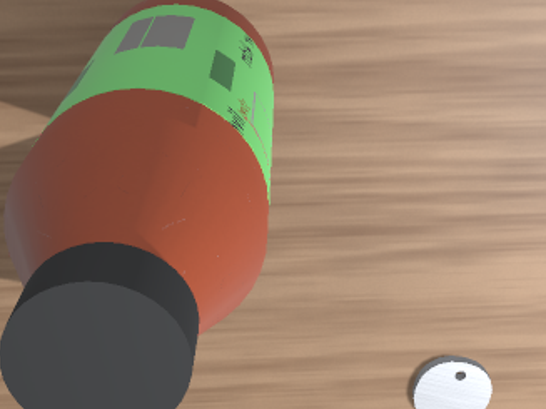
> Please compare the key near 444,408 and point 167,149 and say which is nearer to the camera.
Point 167,149 is the nearer one.
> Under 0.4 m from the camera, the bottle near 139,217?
Yes.
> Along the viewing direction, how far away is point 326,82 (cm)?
Somewhere near 28 cm.
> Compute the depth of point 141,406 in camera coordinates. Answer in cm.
The depth is 15 cm.
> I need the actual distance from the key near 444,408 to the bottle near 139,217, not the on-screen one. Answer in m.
0.20 m or so.
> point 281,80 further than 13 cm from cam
Yes.
